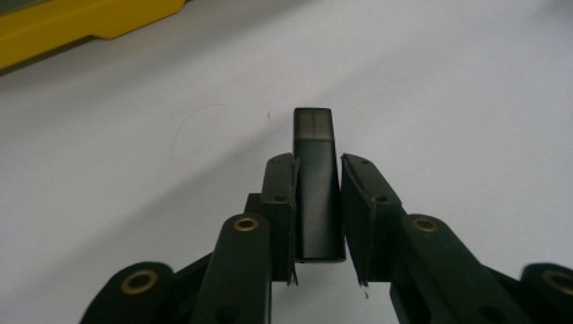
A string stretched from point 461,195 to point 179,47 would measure 18.9 cm.
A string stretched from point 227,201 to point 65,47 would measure 14.2 cm.
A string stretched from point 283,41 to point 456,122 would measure 12.3 cm.
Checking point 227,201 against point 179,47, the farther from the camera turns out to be point 179,47.
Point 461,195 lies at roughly 15.9 cm from the camera.
